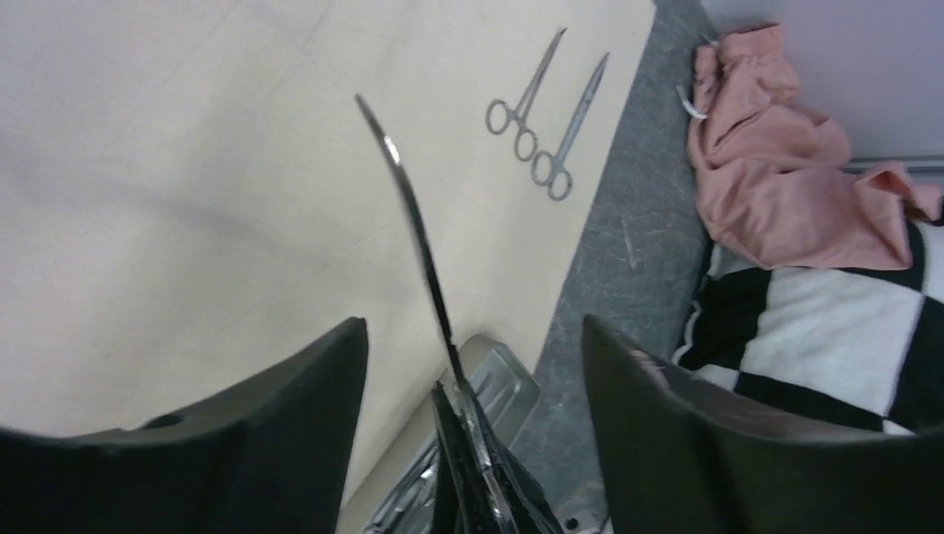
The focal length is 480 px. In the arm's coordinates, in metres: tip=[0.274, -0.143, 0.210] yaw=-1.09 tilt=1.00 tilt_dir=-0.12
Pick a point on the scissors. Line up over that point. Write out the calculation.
Scissors: at (515, 114)
Where the gripper would land: (268, 273)
Gap right in the image ≈ 0.206 m
Gap up in the image ≈ 0.119 m
Image right, in the arm's axes = (cos(yaw), sin(yaw)) = (cos(-1.09), sin(-1.09)) = (0.462, -0.887)
Image up, in the arm's axes = (-sin(yaw), cos(yaw)) = (0.887, 0.462)
Move = gap right × image right + gap up × image up = 0.206 × (0.462, -0.887) + 0.119 × (0.887, 0.462) = (0.201, -0.128) m
Goal = tip + move = (0.274, -0.143) + (0.201, -0.128) = (0.475, -0.271) m
Distance to move = √(0.201² + (-0.128)²) = 0.238 m
Lined up to begin with (within 0.02 m)? 0.238 ≥ 0.02, so no
